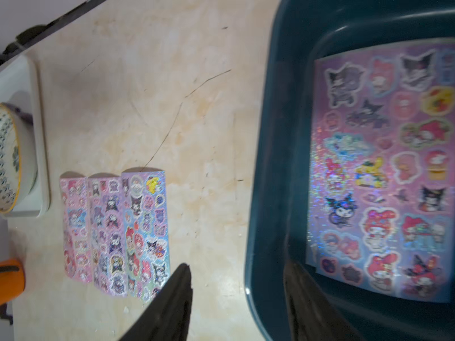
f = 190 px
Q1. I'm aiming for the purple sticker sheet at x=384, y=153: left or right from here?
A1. right

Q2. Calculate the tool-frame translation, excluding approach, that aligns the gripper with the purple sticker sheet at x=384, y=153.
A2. right 10.8cm and up 3.1cm

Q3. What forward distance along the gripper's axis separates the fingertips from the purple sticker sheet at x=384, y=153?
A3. 6.9cm

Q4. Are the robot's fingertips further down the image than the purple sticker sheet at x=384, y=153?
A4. yes

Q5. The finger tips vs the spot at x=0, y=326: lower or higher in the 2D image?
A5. higher

